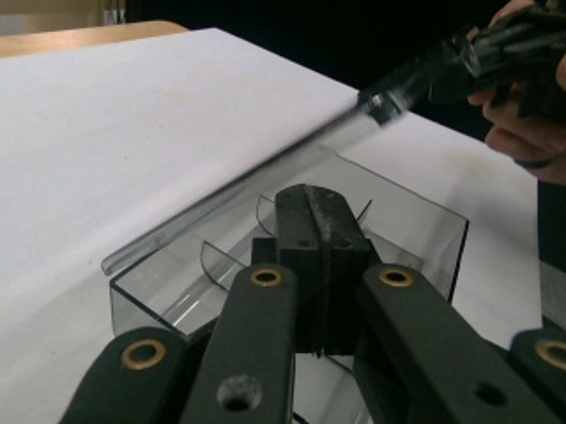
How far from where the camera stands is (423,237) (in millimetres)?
272

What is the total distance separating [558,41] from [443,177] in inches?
7.21

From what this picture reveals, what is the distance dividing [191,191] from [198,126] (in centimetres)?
10.1

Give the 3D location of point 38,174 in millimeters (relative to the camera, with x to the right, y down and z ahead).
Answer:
(-162, -25, 245)

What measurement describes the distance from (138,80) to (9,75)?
11.4cm

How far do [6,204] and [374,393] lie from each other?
236 mm

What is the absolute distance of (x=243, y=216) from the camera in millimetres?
262

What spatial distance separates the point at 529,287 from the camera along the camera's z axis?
0.290 metres

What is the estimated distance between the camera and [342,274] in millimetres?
77

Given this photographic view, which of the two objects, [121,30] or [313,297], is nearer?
[313,297]

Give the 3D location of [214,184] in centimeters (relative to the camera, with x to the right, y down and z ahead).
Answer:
(-5.2, -2.1, 28.8)

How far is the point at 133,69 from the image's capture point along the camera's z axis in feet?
1.350

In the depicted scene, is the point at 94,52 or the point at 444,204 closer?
the point at 444,204

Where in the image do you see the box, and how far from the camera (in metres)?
[423,232], 0.270 metres

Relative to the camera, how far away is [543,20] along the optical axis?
24.3 centimetres

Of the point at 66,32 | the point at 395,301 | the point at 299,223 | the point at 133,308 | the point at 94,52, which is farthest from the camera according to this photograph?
the point at 66,32

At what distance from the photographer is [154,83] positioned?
0.397 metres

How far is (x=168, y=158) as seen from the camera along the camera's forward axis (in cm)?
29.9

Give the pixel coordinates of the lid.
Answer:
[246,181]
